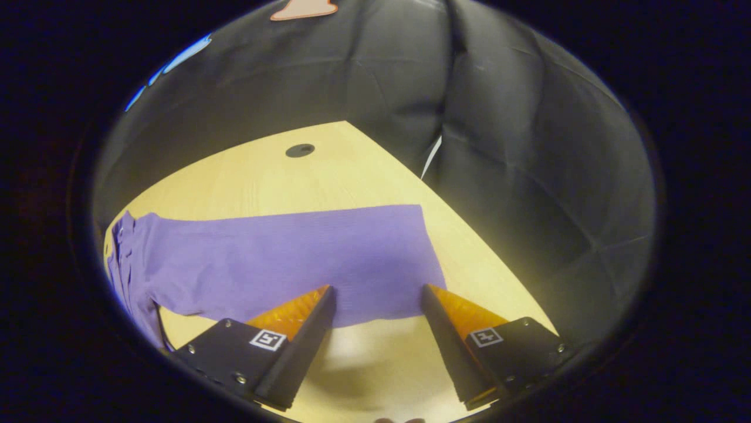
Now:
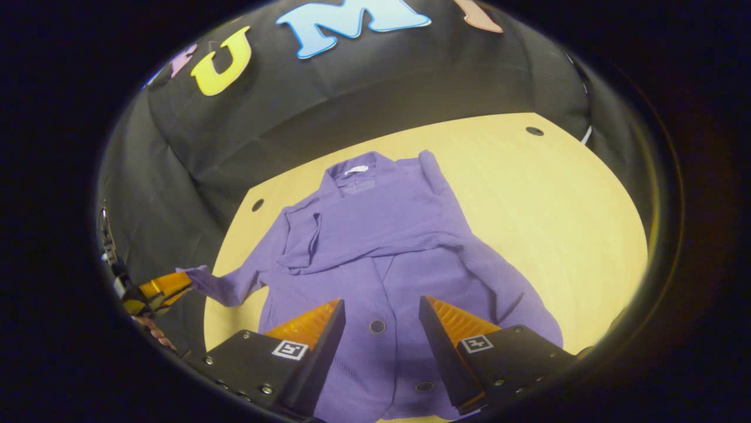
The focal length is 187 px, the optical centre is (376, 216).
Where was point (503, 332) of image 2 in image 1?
on the gripper
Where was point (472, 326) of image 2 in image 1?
on the gripper
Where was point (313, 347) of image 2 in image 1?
on the gripper
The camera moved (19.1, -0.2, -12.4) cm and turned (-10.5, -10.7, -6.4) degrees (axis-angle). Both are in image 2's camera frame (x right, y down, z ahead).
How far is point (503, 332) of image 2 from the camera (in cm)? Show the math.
Match in image 1: it moves with the camera, so can't triangulate
Depth ≈ 6.2 cm
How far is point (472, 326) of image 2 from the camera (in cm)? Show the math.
Match in image 1: it moves with the camera, so can't triangulate
Depth ≈ 8.3 cm
